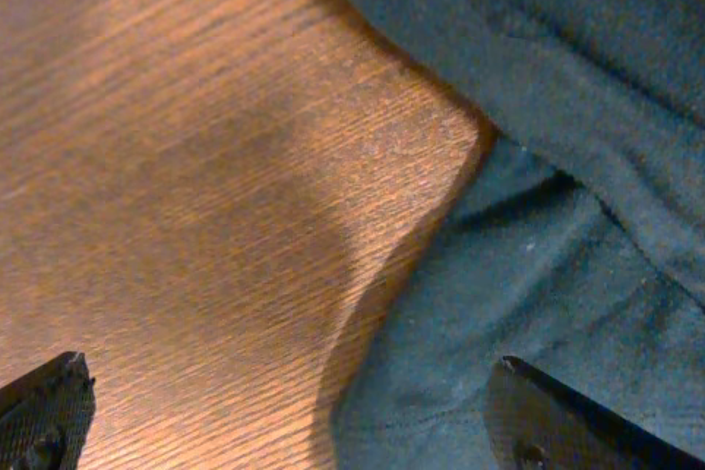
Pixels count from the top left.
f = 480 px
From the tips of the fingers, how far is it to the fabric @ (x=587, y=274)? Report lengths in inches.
3.9
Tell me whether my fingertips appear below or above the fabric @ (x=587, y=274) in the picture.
below
